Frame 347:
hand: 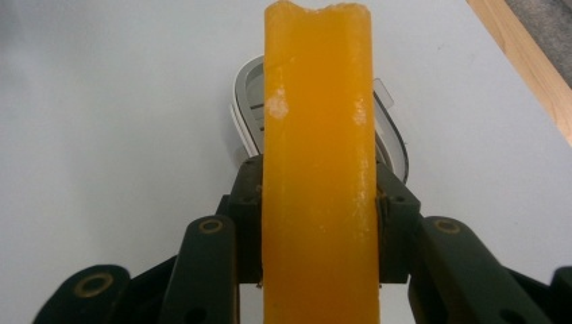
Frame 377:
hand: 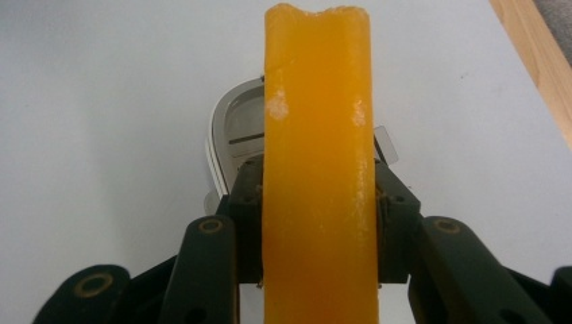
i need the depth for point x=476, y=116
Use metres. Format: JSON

{"estimate_m": 0.221}

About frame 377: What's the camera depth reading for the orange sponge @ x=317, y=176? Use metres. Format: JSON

{"estimate_m": 0.075}

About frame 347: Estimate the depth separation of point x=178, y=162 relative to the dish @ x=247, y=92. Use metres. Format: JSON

{"estimate_m": 0.035}

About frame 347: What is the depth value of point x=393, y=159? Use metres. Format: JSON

{"estimate_m": 0.170}

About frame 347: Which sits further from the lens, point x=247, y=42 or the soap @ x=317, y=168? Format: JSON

{"estimate": "point x=247, y=42"}

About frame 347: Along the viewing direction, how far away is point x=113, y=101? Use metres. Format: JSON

{"estimate_m": 0.232}

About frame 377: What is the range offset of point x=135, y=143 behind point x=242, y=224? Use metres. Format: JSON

{"estimate_m": 0.124}

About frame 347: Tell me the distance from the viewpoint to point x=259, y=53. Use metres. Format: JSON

{"estimate_m": 0.250}

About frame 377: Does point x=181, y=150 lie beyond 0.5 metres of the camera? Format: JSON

{"estimate": false}

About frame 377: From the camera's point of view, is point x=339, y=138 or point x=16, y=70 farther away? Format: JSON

{"estimate": "point x=16, y=70"}

